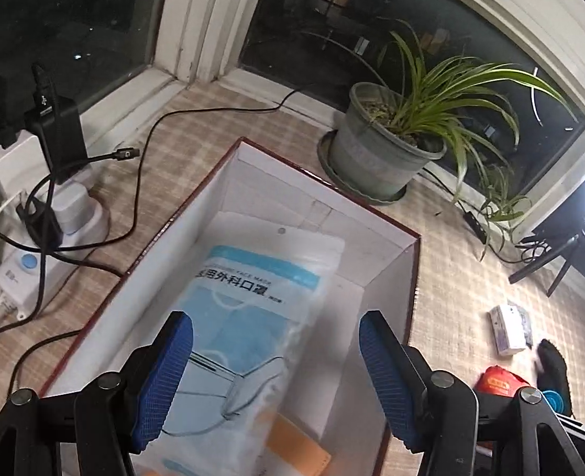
The depth of the surface at x=231, y=437 is 16.5 cm.
distance from the surface at x=242, y=400 to the surface at x=232, y=190 is roughly 19.5 cm
The distance separating the surface at x=449, y=157 and the surface at x=231, y=437 is roughly 56.6 cm.
From where the picture was taken, the surface at x=251, y=61 is about 49.3 cm away.
The surface at x=30, y=302 has a depth from the camera of 18.5 cm.
The distance from the camera to the surface at x=242, y=400 is 18.4 cm.
